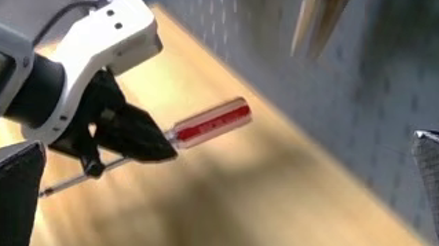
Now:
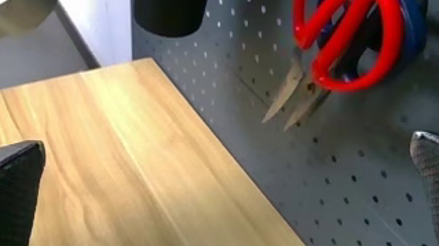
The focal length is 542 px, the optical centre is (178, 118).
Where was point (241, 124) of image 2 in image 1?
[259, 54]
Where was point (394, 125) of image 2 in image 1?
[428, 12]
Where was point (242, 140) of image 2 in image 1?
[263, 72]
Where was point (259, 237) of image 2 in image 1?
[294, 168]
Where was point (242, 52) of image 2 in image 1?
out of view
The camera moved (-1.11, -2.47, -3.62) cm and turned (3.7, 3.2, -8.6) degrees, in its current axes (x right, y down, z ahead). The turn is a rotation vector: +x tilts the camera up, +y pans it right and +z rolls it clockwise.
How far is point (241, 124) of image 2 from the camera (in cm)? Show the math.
Same point in image 1: (259, 54)
Lens distortion: small
With the camera's turn undone = (259, 54) rotated by (-3.7, -3.2, 8.6) degrees = (234, 100)
Parallax in y = 100 - 124 = -24 px
Pixels from centre = 100 - 118 = -18 px
Depth = (focal length * move down - pixels from centre * move ahead) / parallax = (542 * (-2.47) - (-18) * (-3.62)) / (-24) = (-1338.74 - 65.16) / (-24) = -1403.9 / (-24) = 58.5 cm
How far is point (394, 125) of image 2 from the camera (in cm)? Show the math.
Same point in image 1: (428, 12)
Lens distortion: small
With the camera's turn undone = (428, 12) rotated by (-3.7, -3.2, 8.6) degrees = (400, 85)
Parallax in y = 85 - 125 = -40 px
Pixels from centre = 85 - 118 = -33 px
Depth = (focal length * move down - pixels from centre * move ahead) / parallax = (542 * (-2.47) - (-33) * (-3.62)) / (-40) = (-1338.74 - 119.46) / (-40) = -1458.2 / (-40) = 36.5 cm
